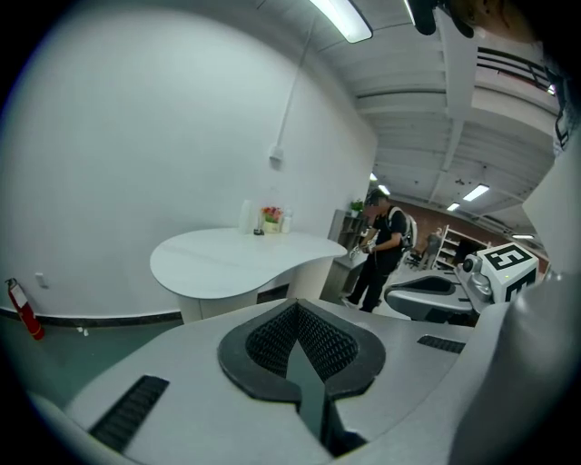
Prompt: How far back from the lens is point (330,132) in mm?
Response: 1194 millimetres, roughly.

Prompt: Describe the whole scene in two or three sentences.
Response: A wide, fisheye view shows a bright indoor room with a white wall, a curved white table and a red fire extinguisher on the floor at the left. A person in dark clothes wearing a backpack stands further back, near shelves and other furniture. Black gripper jaws fill the lower middle of the view, and a white robotic part with a black marker pattern is at the right.

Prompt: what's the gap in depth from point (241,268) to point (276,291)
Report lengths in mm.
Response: Something like 897 millimetres.

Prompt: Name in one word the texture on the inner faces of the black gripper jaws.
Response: Textured

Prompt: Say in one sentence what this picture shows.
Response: It shows a fisheye view from a gripper in a white-walled room, with a curved white table ahead and a person in dark clothes standing in the background.

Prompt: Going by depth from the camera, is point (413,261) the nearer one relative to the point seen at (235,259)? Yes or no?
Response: no

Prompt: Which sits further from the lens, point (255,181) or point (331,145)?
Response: Farther: point (331,145)

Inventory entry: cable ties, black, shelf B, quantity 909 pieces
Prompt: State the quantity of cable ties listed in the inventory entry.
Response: 909 pieces

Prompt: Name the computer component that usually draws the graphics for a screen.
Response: The graphics card (GPU)

